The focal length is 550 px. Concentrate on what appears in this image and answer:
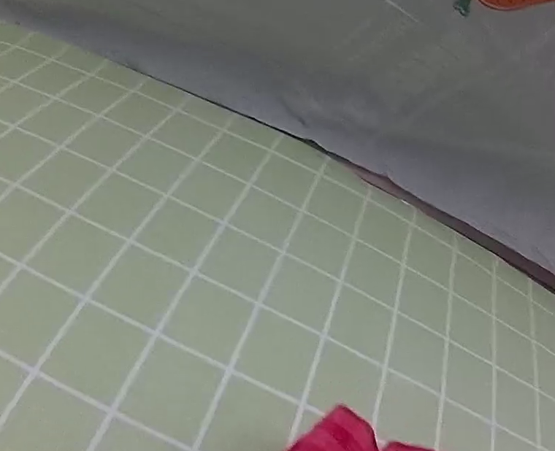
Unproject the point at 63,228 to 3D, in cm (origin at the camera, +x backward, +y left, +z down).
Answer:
(-26.6, 10.8, -0.2)

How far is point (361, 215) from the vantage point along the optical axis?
367mm

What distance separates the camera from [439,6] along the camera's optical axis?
291 mm

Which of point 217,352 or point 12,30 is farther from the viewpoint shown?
point 12,30

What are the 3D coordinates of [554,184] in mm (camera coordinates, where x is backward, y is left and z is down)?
(-353, -193, -37)

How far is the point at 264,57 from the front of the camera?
0.36 metres

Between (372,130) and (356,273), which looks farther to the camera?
(372,130)

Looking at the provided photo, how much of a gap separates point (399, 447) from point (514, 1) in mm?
247

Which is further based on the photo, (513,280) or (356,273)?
(513,280)

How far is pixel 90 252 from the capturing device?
0.854 feet

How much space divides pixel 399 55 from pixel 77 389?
0.861 ft

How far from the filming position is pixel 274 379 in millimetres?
245

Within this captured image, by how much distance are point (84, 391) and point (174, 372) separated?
0.04 meters

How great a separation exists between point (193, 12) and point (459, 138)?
0.647 ft

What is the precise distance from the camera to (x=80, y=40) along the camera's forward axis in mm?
401

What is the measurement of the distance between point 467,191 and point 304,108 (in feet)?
0.43

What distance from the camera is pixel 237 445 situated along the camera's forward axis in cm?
21.4

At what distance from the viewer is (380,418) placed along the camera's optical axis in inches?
9.86

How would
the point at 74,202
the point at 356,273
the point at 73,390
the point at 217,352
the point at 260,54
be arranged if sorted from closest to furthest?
1. the point at 73,390
2. the point at 217,352
3. the point at 74,202
4. the point at 356,273
5. the point at 260,54

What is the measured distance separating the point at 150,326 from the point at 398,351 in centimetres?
13.5

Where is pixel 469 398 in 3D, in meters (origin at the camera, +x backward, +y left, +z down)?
(-0.285, -0.109, 0.094)

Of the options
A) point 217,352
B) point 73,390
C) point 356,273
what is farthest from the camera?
point 356,273

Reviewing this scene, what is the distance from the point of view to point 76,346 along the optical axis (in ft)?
0.72
